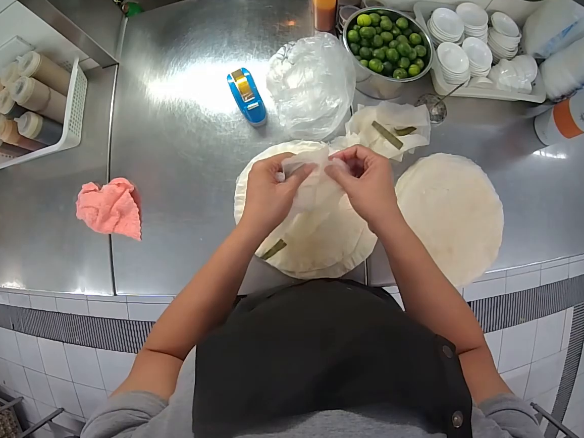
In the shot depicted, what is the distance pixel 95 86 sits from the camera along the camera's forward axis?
0.64 metres

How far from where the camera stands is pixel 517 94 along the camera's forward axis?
20.93 inches

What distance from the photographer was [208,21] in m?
0.63

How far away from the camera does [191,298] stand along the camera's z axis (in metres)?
0.37

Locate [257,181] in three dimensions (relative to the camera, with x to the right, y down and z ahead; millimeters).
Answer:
(-44, -48, 396)

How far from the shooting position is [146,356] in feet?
1.13

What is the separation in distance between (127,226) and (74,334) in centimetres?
158.3

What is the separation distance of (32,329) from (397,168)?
2.46 meters

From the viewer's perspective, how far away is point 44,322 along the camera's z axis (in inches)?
61.09

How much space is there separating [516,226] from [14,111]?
1151mm

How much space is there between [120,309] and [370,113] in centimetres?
161.5

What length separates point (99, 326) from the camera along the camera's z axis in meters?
1.54

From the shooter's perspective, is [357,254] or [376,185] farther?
[357,254]

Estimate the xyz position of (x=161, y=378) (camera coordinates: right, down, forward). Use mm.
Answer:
(-142, 177, 289)

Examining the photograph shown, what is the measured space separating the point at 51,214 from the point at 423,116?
0.92 meters

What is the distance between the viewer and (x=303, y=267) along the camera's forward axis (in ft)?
1.91

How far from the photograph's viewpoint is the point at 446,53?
0.51 metres

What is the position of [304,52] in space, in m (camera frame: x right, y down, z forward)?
(0.031, -0.354, 0.592)

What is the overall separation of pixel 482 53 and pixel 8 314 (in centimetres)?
300.6

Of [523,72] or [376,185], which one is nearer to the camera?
[376,185]
